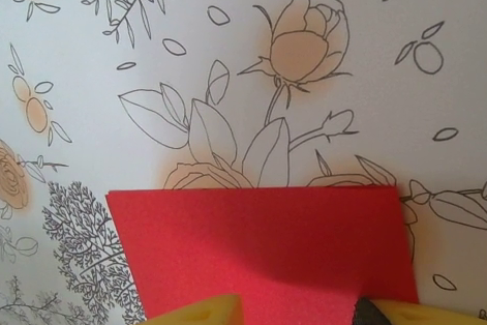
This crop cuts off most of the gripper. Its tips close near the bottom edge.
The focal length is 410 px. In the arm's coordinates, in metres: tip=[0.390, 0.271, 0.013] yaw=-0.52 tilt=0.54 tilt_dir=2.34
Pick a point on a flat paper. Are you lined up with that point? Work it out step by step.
Flat paper: pixel (265, 239)
Where the gripper would land: (316, 301)
Error right in the picture ≈ -0.013 m
Error up in the picture ≈ 0.013 m
Picture right, in the arm's axes = (cos(yaw), sin(yaw)) = (cos(-0.52), sin(-0.52)) = (0.868, -0.497)
Picture up, in the arm's axes = (-sin(yaw), cos(yaw)) = (0.497, 0.868)
Move = error right × picture right + error up × picture up = -0.013 × (0.868, -0.497) + 0.013 × (0.497, 0.868) = (-0.005, 0.018) m
New position = tip + move = (0.390, 0.271) + (-0.005, 0.018) = (0.385, 0.289) m
Distance to move = √((-0.005)² + 0.018²) = 0.019 m
Lined up (within 0.02 m)? 0.019 < 0.02, so yes
